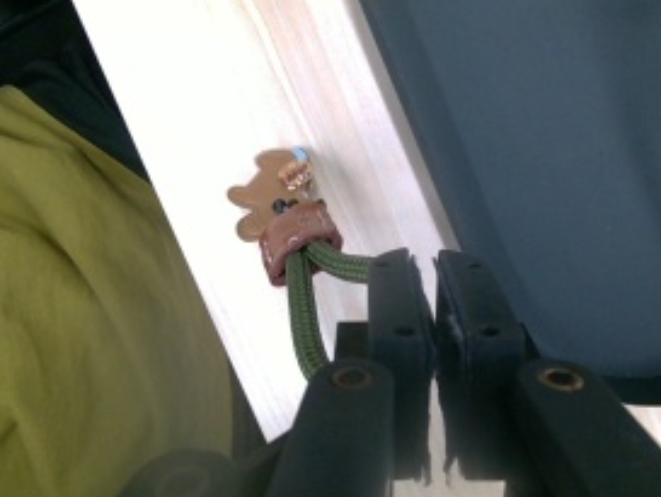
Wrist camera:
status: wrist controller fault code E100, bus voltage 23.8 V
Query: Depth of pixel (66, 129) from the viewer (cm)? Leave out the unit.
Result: 35.0
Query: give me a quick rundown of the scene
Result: A dark two-fingered gripper is reaching in from the bottom over a pale wood surface. A green braided cord with a brown fitting and a flat brown charm lies on the wood. There's yellow-green fabric on the left and a large dark blue-grey object on the right.
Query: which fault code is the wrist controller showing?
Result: E100
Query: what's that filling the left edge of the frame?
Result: Yellow-green fabric
